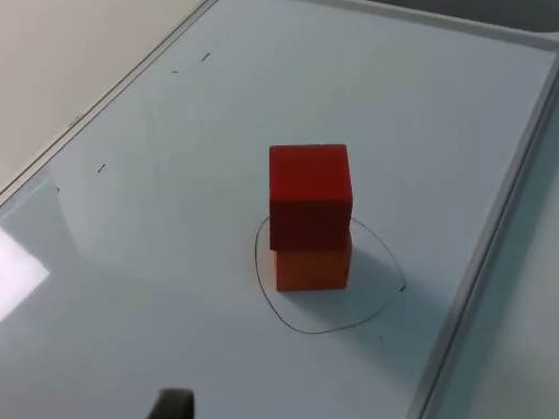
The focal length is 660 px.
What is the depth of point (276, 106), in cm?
61.8
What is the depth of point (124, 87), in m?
0.661
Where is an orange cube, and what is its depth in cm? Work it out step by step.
Pixel: (300, 270)
Edge pixels: (276, 265), (349, 260)
Size in the image = sqrt((349 - 276)^2 + (265 - 260)^2) = 73 px
Actual size ≈ 4.9 cm
Depth = focal length * actual size / size in the image = 660 * 4.9 / 73 = 44.3 cm
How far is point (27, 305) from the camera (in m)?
0.488
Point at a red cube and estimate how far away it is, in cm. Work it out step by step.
Pixel: (309, 175)
Edge pixels: (310, 145), (310, 250)
Size in the image = 250 - 145 = 105 px
Actual size ≈ 6.7 cm
Depth = focal length * actual size / size in the image = 660 * 6.7 / 105 = 42.1 cm
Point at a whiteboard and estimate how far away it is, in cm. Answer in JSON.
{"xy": [104, 290], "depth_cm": 49.0}
